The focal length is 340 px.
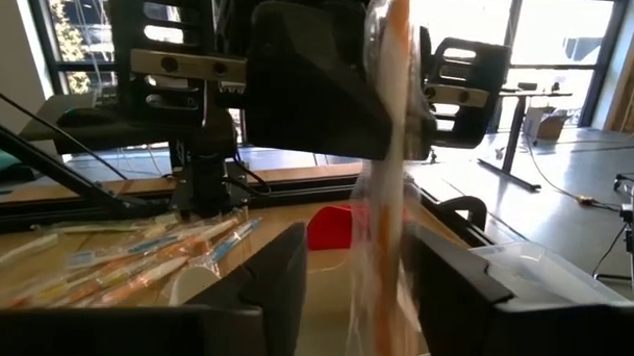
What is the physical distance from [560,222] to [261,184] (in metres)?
2.375

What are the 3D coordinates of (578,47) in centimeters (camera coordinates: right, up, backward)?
(310.2, 155.2, -384.8)

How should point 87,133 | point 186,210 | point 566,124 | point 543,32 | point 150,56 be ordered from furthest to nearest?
point 566,124 > point 543,32 > point 87,133 > point 186,210 > point 150,56

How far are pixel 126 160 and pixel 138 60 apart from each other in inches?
111.87

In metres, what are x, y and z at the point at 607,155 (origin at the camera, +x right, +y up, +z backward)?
(3.109, 0.239, -3.474)

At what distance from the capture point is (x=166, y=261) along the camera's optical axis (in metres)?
0.417

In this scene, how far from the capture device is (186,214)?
525 millimetres

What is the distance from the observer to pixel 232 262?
436mm

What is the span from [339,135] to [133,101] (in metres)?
0.105

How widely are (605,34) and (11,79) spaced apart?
6.018 metres

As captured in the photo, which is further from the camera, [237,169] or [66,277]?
[237,169]

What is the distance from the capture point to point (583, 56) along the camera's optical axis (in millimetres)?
3906

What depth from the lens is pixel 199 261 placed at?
0.409m

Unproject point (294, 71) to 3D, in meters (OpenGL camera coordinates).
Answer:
(-0.007, 0.031, -0.098)

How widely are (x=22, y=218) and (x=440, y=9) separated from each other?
12.365ft

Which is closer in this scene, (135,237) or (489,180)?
(135,237)

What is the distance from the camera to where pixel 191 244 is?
17.63 inches

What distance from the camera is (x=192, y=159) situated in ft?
1.744

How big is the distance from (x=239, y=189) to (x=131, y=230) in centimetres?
17.2

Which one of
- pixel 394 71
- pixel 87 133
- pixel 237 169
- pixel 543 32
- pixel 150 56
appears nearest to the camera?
pixel 394 71

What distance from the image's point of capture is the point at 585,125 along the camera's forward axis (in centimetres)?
432.6

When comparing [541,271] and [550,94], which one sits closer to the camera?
[541,271]

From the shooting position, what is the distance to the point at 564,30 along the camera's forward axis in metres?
3.733
